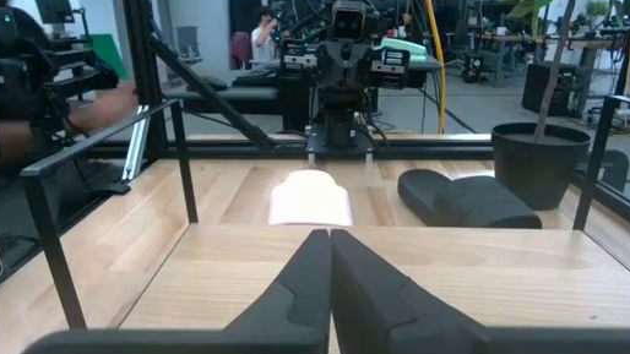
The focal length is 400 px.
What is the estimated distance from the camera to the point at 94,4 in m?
3.98

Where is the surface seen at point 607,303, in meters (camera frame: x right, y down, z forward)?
(0.211, 0.091, 0.295)

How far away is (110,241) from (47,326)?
0.15 metres

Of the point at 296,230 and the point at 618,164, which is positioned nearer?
the point at 296,230

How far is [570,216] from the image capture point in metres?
0.54

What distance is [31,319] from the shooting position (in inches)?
13.78

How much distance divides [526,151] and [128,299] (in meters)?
0.50

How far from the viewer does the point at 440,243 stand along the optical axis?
376 millimetres

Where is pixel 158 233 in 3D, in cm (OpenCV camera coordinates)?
(-20.1, 7.2, 50.4)

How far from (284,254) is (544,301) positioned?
203 millimetres

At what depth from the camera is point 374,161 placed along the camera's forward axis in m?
0.76

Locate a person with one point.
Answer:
[11,141]

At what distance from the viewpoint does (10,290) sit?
38.9cm

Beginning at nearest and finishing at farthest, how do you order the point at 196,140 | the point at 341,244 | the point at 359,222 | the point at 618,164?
the point at 341,244 → the point at 359,222 → the point at 618,164 → the point at 196,140

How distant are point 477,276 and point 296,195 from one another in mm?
218

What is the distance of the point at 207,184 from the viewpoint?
26.09 inches

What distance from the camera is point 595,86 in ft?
10.37

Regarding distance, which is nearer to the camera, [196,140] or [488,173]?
[488,173]
